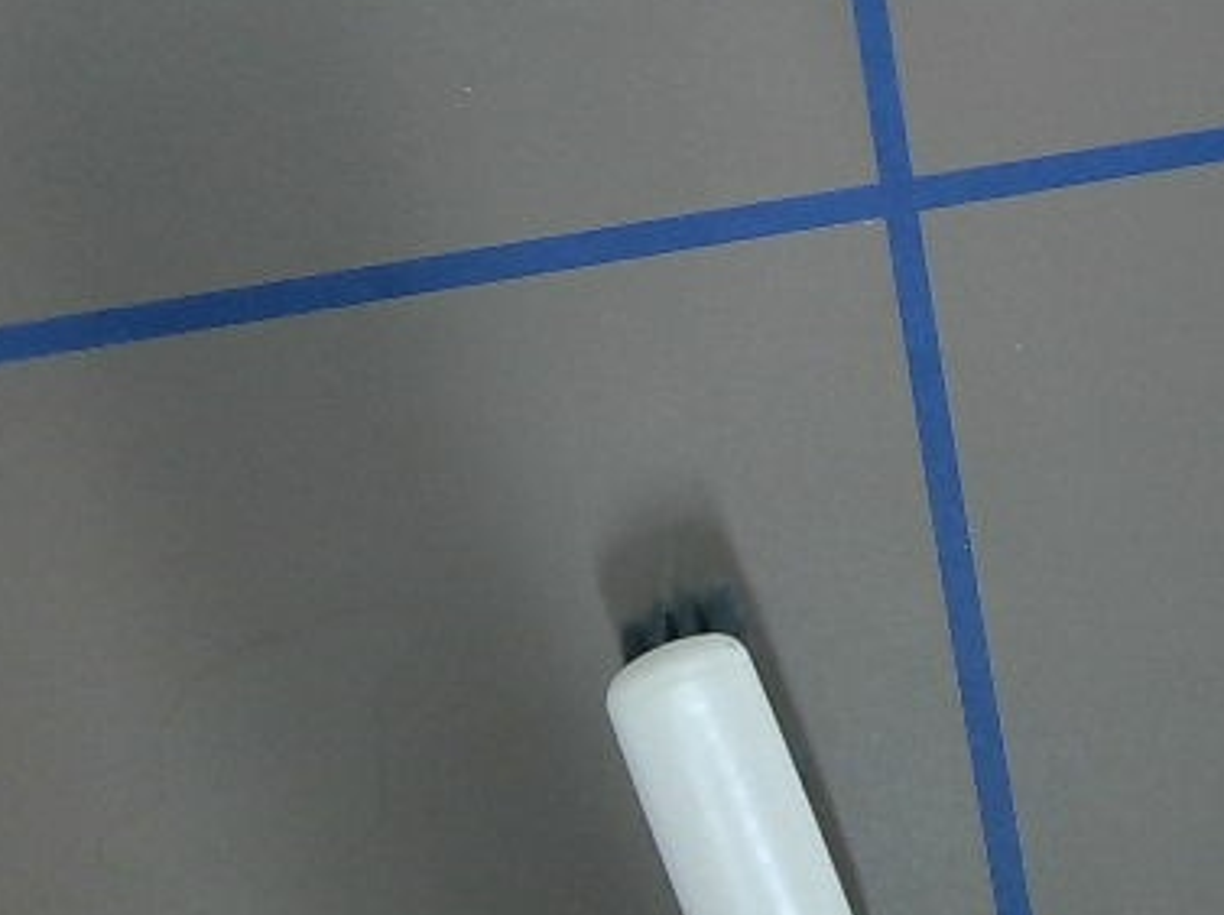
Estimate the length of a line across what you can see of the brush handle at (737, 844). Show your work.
Actual span ≈ 3.8 cm
Edges: (670, 871), (812, 816)
Apparent span = sqrt((812 - 670)^2 + (871 - 816)^2) = 152 px
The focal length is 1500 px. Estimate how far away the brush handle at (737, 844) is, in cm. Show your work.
Distance from the camera = focal length * actual span / apparent span = 1500 * 3.8 / 152 = 37.5 cm
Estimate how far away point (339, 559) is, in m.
0.415
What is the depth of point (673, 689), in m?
0.366
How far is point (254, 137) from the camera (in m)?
0.412
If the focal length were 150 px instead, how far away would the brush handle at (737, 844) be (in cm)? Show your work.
Distance from the camera = focal length * actual span / apparent span = 150 * 3.8 / 152 = 3.8 cm
